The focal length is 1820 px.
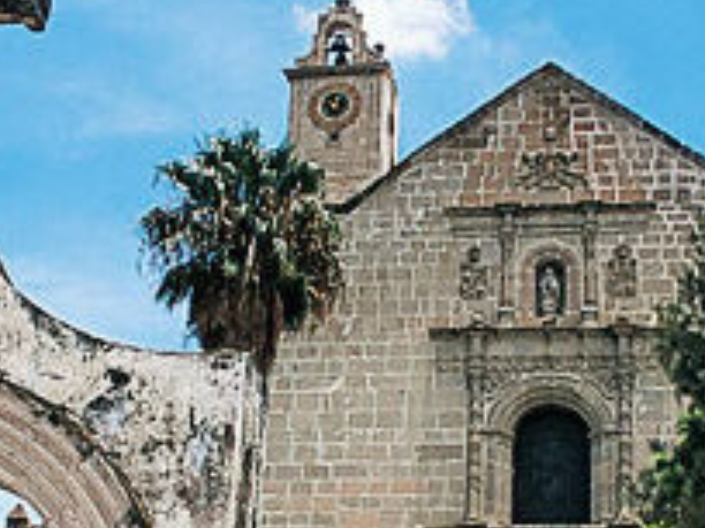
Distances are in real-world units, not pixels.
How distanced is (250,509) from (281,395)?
440 inches

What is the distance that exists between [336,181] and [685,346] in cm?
1094

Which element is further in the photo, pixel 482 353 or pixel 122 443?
pixel 482 353

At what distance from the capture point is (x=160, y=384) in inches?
449

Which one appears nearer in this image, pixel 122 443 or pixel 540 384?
pixel 122 443

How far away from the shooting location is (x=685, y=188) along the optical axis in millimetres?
22776

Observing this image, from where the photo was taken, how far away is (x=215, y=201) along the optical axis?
19956mm

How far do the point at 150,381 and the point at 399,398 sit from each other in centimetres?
1085

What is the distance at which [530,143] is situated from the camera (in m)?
23.4

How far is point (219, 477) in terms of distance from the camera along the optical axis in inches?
437

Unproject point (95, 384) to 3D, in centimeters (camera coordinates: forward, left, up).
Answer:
(1151, 163, -77)

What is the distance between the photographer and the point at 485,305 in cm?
2248

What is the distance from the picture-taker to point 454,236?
2297 cm

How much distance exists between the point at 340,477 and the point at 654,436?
12.5 ft

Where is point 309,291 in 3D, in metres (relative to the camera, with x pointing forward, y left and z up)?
(20.30, 0.48, -0.31)

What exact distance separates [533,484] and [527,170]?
13.4 ft

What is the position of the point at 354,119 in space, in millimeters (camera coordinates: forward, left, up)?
(26707, -30, 2128)

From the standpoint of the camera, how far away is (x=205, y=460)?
1116 centimetres

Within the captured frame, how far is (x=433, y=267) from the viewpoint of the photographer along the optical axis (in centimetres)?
2285

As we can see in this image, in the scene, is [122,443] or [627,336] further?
[627,336]

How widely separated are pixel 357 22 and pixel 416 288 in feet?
20.5
